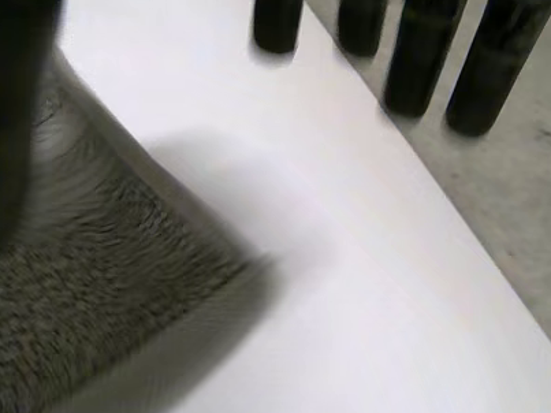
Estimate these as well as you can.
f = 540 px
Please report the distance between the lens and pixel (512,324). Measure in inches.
19 in
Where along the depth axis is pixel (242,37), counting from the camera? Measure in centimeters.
40 cm
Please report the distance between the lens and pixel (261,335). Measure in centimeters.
23 cm
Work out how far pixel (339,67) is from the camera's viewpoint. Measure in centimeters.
53 cm
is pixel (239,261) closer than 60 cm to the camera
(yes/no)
yes
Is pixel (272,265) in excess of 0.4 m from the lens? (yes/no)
no
